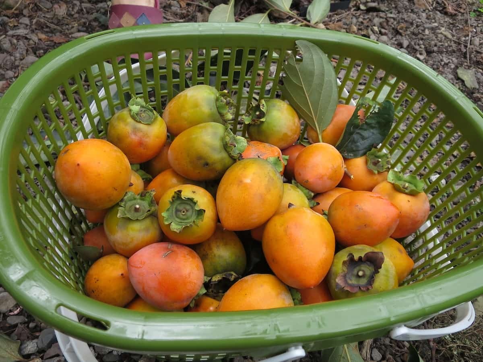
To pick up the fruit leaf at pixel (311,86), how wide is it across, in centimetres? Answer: 6.0 cm.
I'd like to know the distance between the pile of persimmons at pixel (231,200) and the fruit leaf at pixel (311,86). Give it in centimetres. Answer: 20.0 cm.
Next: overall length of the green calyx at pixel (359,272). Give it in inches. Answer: 2.0 in.
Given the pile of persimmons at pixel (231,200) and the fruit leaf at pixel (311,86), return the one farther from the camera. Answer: The fruit leaf.
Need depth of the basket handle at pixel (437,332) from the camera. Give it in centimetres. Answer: 50.0 cm.
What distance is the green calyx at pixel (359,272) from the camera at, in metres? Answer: 0.518 m.
